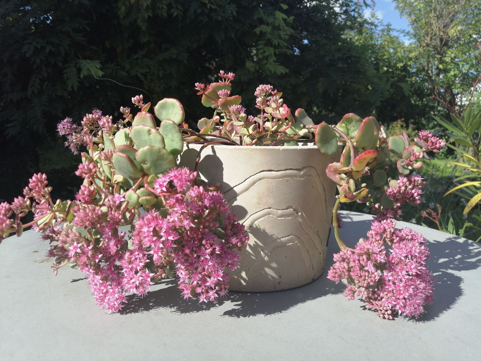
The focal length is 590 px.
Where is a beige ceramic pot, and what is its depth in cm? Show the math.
Pixel: (273, 209)
Opposite edges: (244, 146), (305, 283)
Size in the image = √((305 − 244)² + (283 − 146)²) = 150 px
Actual size ≈ 12.9 cm
Distance = focal length × actual size / size in the image = 590 × 12.9 / 150 = 50.7 cm
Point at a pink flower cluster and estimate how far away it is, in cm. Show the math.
Pixel: (152, 242)
Opposite edges: (0, 214), (246, 236)
Size in the image = √((246 − 0)² + (236 − 214)²) = 247 px
Actual size ≈ 19.3 cm
Distance = focal length × actual size / size in the image = 590 × 19.3 / 247 = 46.1 cm
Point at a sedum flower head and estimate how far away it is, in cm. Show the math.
Pixel: (387, 270)
Opposite edges: (346, 248), (432, 295)
Size in the image = √((432 − 346)² + (295 − 248)²) = 98 px
Actual size ≈ 8.0 cm
Distance = focal length × actual size / size in the image = 590 × 8.0 / 98 = 48.2 cm
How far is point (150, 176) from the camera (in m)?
0.465
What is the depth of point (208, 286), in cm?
46.4
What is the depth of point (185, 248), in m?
0.455
